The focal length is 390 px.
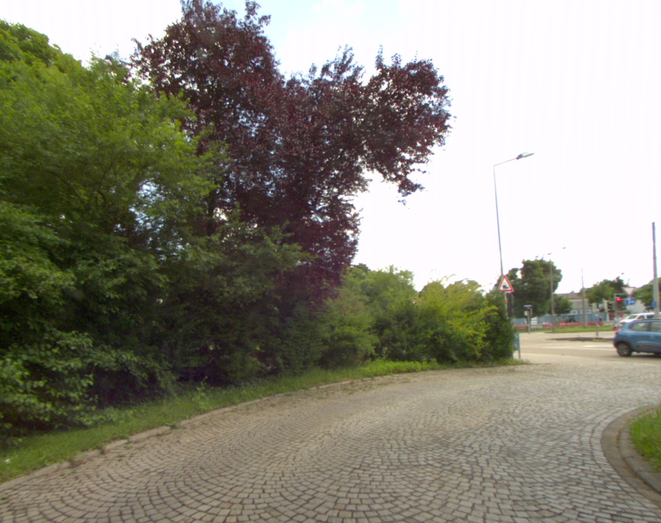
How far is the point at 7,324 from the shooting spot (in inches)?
233

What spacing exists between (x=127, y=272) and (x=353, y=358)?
29.3 ft

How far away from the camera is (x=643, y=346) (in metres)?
16.6

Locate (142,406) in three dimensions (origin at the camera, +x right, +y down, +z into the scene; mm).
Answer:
(-4030, 3053, 7442)

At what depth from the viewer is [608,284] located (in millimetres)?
79532

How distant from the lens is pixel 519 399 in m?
10.2

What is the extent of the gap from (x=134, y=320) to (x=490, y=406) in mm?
8082

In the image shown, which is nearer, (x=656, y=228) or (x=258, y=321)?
(x=258, y=321)

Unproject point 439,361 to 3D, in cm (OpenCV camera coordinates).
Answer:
(420, 402, 1589)

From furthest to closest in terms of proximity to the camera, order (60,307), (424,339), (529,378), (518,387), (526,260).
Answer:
1. (526,260)
2. (424,339)
3. (529,378)
4. (518,387)
5. (60,307)

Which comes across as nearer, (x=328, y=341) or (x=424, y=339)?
(x=328, y=341)

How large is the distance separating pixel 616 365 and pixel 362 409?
13.7m

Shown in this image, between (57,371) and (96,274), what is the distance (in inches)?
61.0

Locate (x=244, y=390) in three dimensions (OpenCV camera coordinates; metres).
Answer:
(-2.34, 3.43, 9.84)

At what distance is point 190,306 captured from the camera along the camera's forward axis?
33.3 ft

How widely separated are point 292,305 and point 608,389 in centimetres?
902

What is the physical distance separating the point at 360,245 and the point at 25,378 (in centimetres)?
1158

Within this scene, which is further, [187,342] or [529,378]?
[529,378]

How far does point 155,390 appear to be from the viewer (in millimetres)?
7674

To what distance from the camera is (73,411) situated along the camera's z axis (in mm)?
5153

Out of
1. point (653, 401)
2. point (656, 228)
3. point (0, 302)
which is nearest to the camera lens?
point (0, 302)

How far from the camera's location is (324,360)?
1302cm

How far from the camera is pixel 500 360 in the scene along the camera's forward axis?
16192mm
